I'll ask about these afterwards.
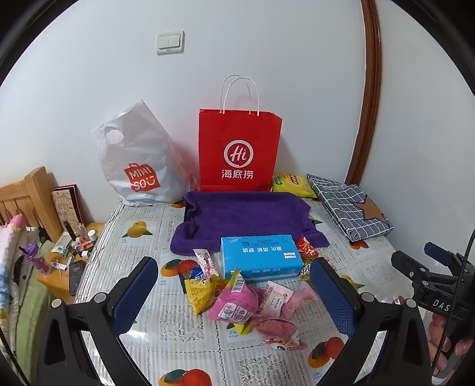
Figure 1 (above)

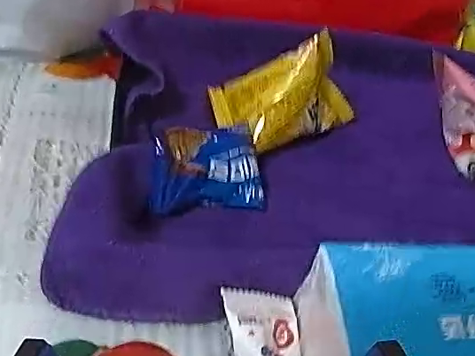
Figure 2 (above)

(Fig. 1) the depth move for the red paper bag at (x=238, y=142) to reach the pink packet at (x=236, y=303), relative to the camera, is closer
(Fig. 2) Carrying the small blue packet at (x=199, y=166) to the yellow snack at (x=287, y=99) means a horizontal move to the right in the frame.
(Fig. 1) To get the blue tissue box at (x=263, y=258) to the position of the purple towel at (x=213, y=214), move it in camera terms 112mm left, 71mm up and 181mm forward.
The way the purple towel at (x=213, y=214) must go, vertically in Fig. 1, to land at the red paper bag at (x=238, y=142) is up.
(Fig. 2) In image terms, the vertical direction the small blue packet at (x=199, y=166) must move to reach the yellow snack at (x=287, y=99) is up.
